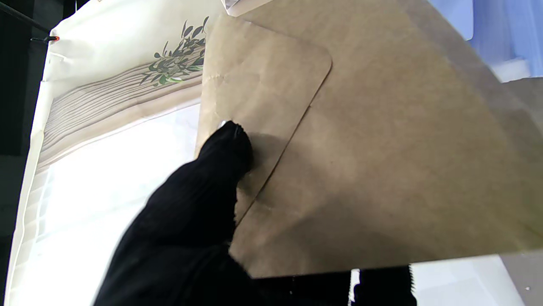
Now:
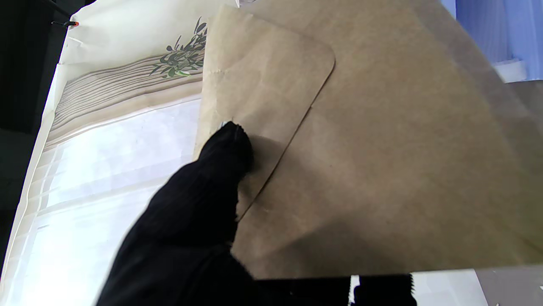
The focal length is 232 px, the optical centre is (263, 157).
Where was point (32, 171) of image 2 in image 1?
[25, 195]
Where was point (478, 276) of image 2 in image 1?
[503, 261]
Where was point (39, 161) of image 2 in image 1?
[32, 184]
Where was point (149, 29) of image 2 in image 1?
[135, 37]
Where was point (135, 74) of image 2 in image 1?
[125, 85]
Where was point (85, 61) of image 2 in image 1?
[70, 76]
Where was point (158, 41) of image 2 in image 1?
[146, 49]
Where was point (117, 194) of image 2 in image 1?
[118, 211]
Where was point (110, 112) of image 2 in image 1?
[103, 126]
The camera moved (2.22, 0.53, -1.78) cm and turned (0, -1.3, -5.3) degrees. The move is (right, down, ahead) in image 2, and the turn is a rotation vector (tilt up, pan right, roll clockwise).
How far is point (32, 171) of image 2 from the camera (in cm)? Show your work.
Same point in image 1: (25, 195)
Lens distortion: small
Without the rotation = (25, 195) rotated by (0, 1.3, 5.3) degrees = (33, 173)
Parallax in y = 173 − 171 = 2 px, too small to triangulate
Depth by eye ≈ 74.8 cm
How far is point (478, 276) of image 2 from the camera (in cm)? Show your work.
Same point in image 1: (503, 261)
Lens distortion: too large to triangulate
Depth by eye ≈ 34.8 cm
